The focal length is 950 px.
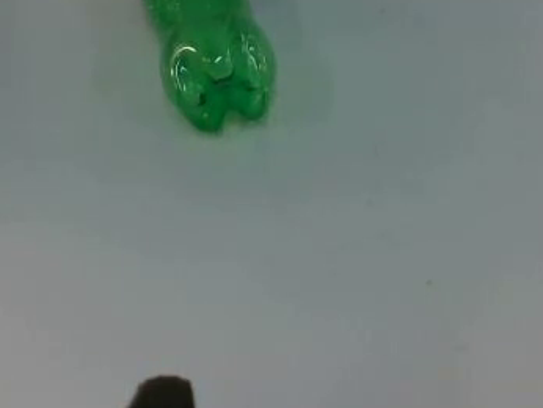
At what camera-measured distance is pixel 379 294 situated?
45.1cm

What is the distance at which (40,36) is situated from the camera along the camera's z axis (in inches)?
22.48

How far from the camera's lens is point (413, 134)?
1.686ft

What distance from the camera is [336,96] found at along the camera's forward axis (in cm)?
53.3

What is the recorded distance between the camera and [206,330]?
1.442 feet

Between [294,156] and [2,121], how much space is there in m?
0.16

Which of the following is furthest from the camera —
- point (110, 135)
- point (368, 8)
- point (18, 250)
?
point (368, 8)

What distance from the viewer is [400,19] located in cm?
57.2

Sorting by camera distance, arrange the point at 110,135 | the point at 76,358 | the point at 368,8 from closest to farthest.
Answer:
1. the point at 76,358
2. the point at 110,135
3. the point at 368,8

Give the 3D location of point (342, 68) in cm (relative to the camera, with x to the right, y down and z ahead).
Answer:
(4.1, -7.8, 54.7)

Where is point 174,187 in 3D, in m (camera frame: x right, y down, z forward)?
(-0.050, -0.009, 0.494)

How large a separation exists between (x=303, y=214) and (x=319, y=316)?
0.06m

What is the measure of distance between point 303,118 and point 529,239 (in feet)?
0.45

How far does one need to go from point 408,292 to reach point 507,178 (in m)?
0.09

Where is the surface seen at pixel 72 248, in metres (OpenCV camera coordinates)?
(-0.098, 0.022, 0.471)

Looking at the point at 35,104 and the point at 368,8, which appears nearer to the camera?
the point at 35,104

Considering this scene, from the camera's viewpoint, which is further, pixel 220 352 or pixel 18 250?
pixel 18 250

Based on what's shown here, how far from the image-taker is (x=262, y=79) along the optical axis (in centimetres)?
49.6

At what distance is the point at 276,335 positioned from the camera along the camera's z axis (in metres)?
0.44

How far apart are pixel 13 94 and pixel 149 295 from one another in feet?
0.54

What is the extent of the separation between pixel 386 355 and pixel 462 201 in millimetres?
98

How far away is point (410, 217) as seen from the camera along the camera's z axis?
1.571 feet
